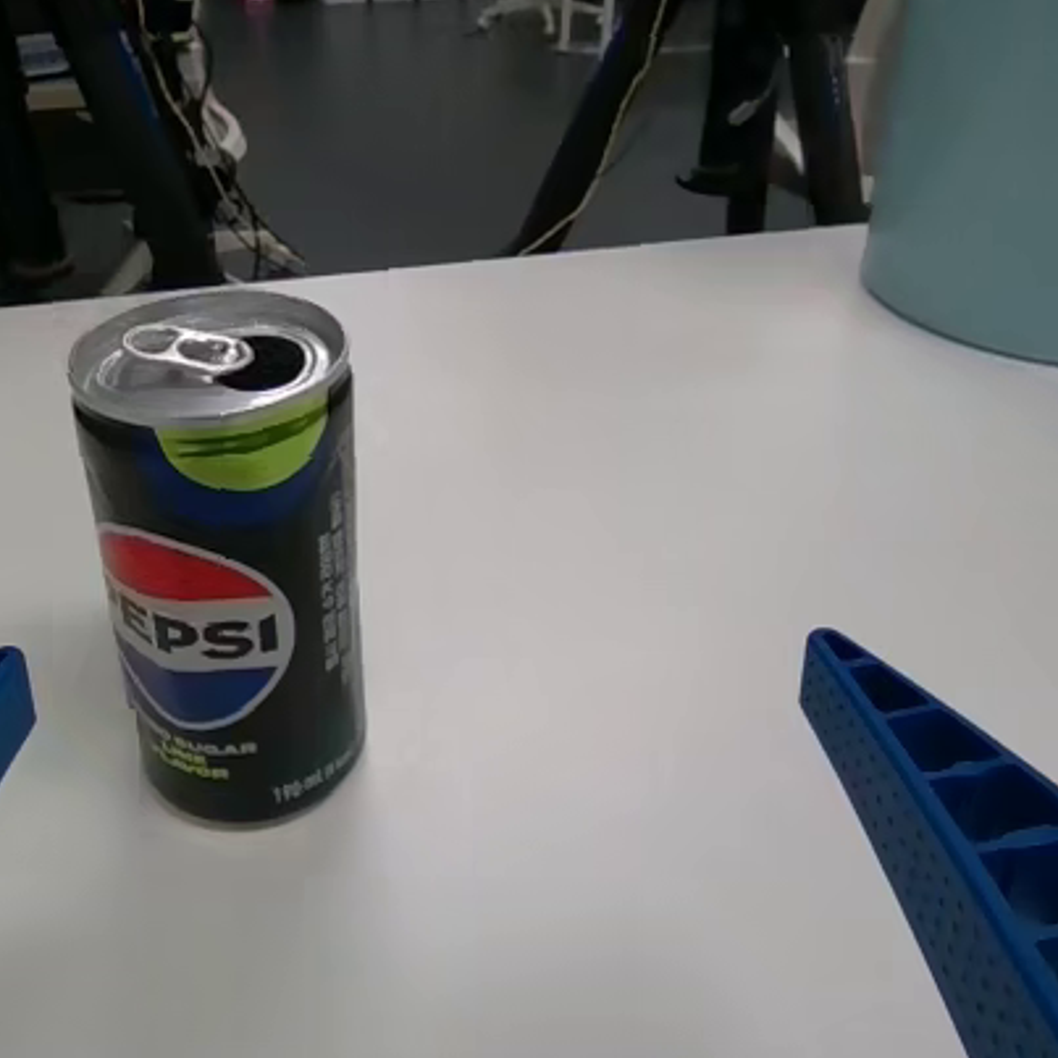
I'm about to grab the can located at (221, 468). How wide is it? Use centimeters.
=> 4.8 centimeters.
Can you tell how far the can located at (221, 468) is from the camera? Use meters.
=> 0.177 meters.
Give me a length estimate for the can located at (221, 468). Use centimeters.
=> 11.2 centimeters.
